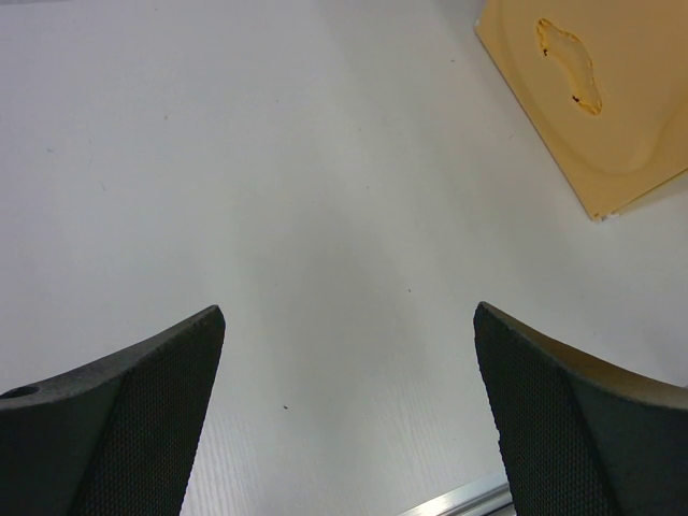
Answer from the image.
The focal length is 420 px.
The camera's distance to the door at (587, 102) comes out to 50 cm.
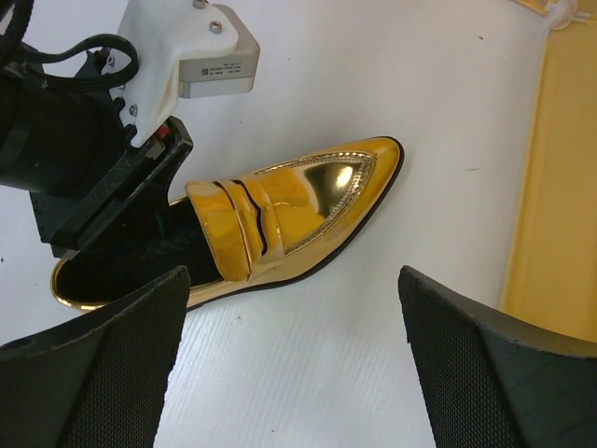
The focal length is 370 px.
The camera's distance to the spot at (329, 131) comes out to 36 cm.
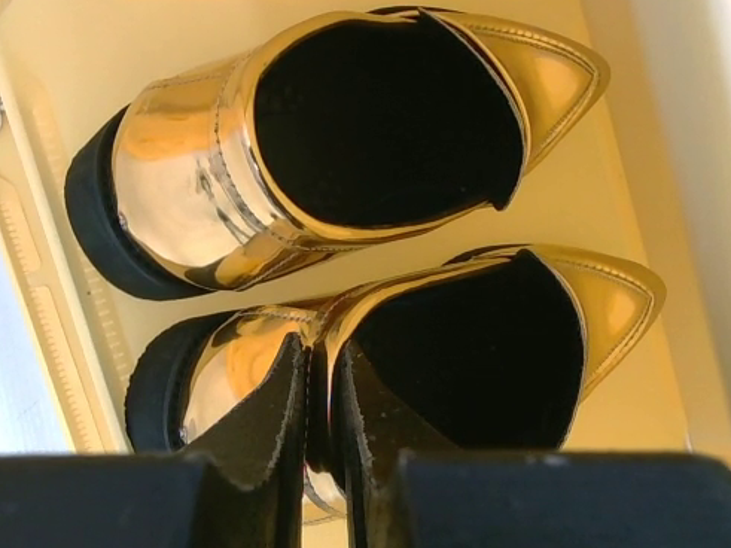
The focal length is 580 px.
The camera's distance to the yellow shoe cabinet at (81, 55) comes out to 20 cm.
